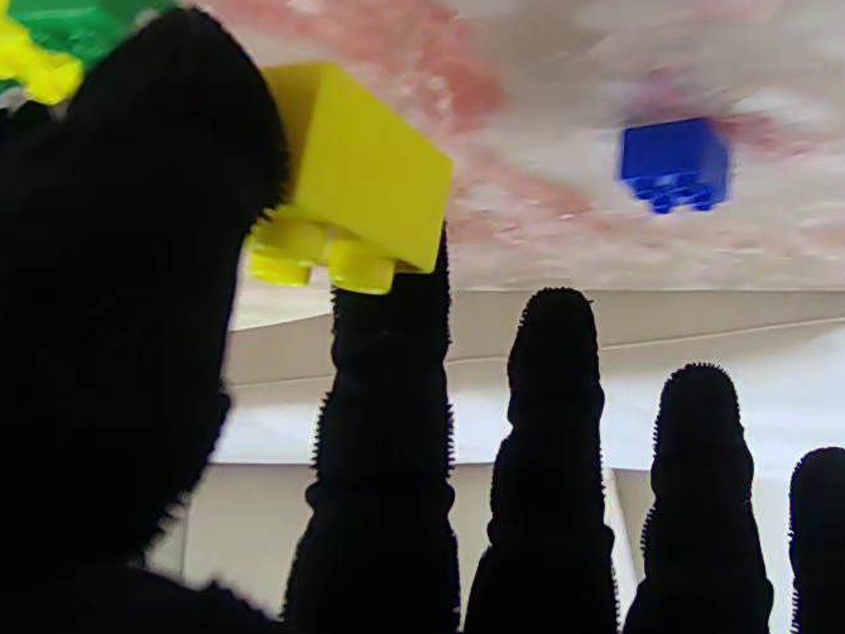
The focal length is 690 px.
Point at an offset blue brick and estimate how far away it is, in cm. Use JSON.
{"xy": [677, 154], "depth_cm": 23.7}
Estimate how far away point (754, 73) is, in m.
0.21
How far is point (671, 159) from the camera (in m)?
0.24
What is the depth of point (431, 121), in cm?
26.3
